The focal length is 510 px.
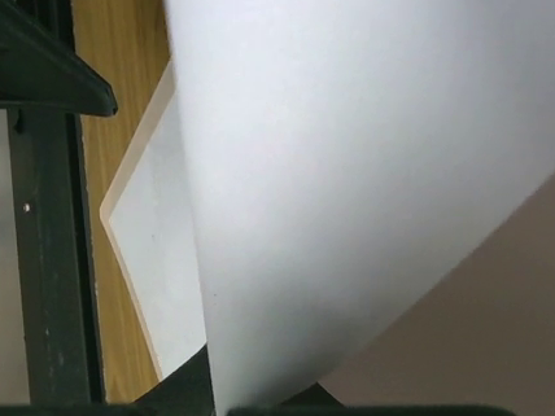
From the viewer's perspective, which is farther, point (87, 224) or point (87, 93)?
point (87, 224)

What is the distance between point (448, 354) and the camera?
0.14 metres

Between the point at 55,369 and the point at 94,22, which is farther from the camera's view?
the point at 55,369

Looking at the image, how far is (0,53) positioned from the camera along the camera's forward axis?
16.6 cm

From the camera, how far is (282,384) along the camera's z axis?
0.278 feet

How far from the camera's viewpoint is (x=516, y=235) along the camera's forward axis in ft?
0.43

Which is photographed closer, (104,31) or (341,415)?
(341,415)

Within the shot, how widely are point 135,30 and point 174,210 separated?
10.9cm

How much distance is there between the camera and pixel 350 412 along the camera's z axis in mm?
33

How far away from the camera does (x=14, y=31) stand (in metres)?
0.16

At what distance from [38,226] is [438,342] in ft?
1.16

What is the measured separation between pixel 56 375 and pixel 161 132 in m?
0.23

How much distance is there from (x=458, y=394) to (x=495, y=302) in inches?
1.15

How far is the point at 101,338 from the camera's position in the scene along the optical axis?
0.32 meters

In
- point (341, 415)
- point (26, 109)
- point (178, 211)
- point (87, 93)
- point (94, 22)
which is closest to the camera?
point (341, 415)

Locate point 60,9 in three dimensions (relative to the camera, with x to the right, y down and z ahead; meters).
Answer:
(-0.160, -0.145, 0.382)

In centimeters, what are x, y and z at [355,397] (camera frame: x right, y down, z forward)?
(2.7, 6.4, 16.8)

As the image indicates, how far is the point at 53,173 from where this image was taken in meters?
0.39

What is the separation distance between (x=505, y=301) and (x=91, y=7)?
1.019 feet

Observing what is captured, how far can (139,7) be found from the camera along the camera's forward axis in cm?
28.6

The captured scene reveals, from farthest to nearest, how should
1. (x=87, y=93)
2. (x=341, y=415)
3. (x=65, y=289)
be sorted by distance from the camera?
1. (x=65, y=289)
2. (x=87, y=93)
3. (x=341, y=415)

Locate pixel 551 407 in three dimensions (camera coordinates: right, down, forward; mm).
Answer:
(68, 49, 122)
